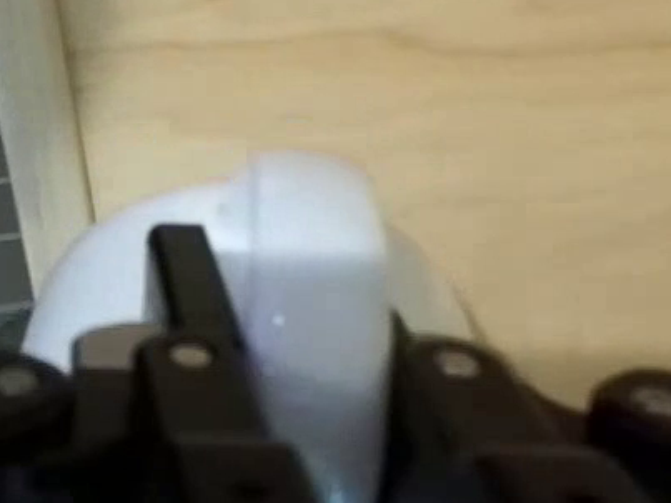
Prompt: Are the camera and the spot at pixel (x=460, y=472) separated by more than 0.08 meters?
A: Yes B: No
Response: A

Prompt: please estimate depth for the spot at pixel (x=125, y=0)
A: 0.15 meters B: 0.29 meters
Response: B

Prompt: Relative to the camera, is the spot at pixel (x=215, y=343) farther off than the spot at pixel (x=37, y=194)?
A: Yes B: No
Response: B

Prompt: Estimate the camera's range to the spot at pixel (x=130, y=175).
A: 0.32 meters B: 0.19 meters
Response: A

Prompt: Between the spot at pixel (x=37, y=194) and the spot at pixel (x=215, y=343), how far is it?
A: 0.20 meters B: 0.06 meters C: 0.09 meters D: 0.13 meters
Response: A

